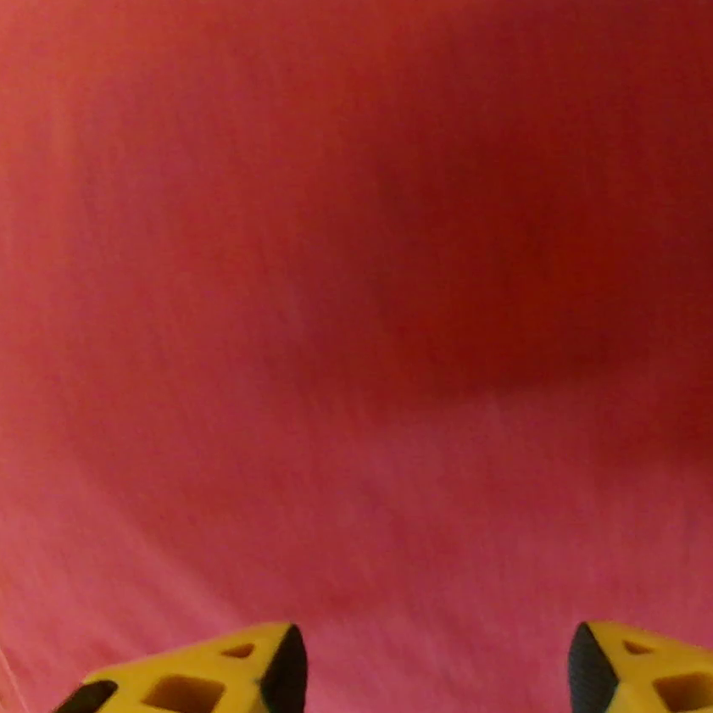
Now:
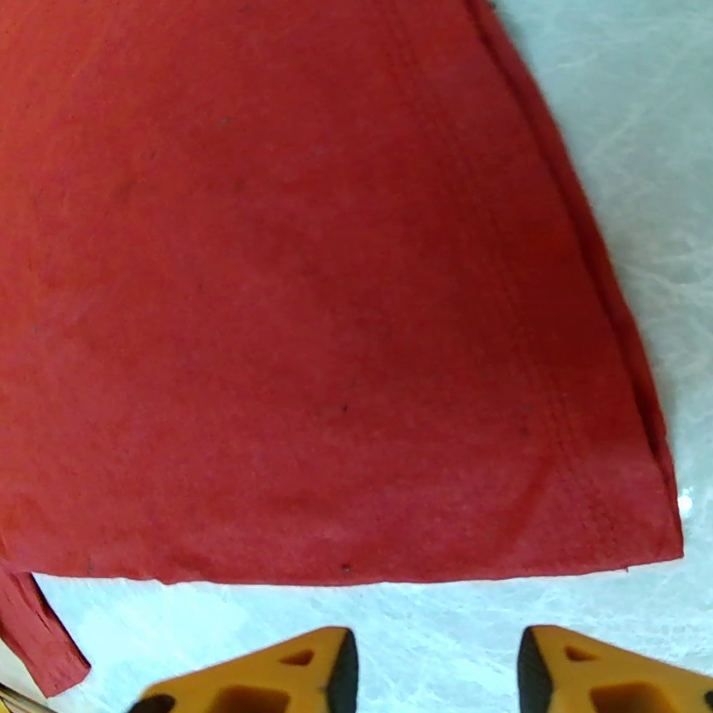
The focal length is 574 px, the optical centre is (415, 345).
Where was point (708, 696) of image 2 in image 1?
on the gripper
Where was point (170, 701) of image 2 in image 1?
on the gripper
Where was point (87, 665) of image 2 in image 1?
out of view
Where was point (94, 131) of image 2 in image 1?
[312, 554]
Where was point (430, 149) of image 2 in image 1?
out of view
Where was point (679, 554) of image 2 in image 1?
out of view
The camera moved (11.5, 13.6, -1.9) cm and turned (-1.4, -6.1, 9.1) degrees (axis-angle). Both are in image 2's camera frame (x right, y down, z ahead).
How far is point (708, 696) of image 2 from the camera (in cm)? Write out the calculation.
In image 1: it moves with the camera, so can't triangulate
Depth by eye ≈ 5.8 cm
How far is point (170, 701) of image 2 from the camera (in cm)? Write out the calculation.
In image 1: it moves with the camera, so can't triangulate
Depth by eye ≈ 5.8 cm
